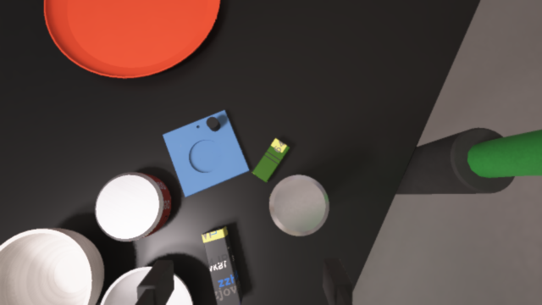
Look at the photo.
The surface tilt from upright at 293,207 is 90°.
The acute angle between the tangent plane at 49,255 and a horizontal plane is 37°.
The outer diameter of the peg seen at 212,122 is 16 millimeters.
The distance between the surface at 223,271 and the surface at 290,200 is 158 millimeters.
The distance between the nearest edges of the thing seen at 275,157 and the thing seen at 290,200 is 13 millimeters.
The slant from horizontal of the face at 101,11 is 0°.
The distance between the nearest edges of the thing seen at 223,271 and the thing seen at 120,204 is 55 millimeters.
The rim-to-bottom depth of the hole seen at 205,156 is 4 millimeters.
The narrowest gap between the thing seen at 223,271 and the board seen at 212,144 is 53 millimeters.
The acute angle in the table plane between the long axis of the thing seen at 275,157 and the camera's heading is 32°.
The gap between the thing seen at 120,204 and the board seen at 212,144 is 19 millimeters.
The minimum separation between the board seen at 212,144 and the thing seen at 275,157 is 6 millimeters.
